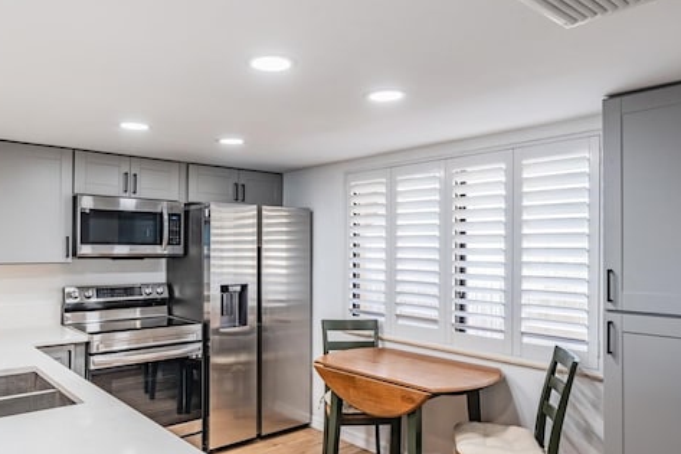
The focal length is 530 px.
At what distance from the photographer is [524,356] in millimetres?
3078

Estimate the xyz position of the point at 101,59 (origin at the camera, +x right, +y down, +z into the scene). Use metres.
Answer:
(-0.84, -0.59, 1.85)

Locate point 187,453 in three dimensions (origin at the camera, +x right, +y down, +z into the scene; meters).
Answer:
(-0.39, 0.58, 1.31)

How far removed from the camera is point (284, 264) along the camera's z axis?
419 cm

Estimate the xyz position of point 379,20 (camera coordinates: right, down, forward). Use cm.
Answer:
(11, -60, 160)

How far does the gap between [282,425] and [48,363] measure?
226 centimetres

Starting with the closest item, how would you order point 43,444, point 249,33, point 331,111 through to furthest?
point 43,444, point 249,33, point 331,111

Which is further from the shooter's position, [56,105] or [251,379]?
[251,379]

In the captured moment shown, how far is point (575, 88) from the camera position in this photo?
7.75 feet

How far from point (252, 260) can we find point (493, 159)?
6.10ft

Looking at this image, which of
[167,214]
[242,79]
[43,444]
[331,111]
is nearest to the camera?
[43,444]

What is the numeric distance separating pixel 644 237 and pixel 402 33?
1400mm

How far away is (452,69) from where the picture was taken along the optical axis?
6.77ft

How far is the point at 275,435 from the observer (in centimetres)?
408

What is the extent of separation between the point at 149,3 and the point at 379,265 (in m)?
2.72

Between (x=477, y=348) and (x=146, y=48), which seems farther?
(x=477, y=348)

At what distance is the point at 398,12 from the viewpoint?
5.08ft

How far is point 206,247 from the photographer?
148 inches

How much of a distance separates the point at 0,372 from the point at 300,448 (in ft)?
7.61

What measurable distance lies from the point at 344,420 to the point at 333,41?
2.36m

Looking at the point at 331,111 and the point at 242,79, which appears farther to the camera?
the point at 331,111

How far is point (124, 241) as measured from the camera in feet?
11.9

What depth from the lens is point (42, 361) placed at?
2321 millimetres
